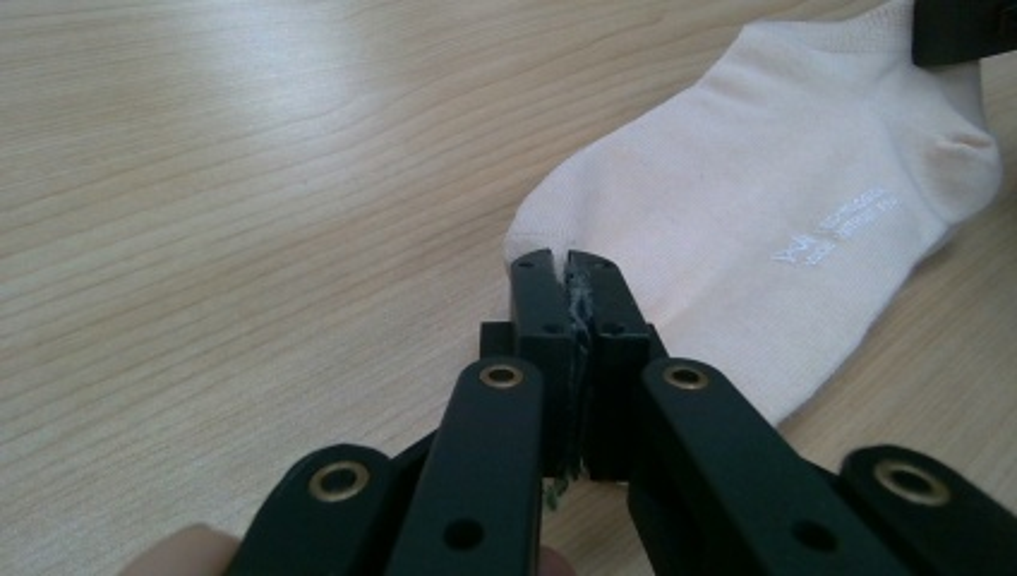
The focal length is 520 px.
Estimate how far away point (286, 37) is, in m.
0.20
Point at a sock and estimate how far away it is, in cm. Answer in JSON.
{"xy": [768, 193], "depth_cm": 17.0}
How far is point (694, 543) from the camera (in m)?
0.06
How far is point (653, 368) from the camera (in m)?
0.08
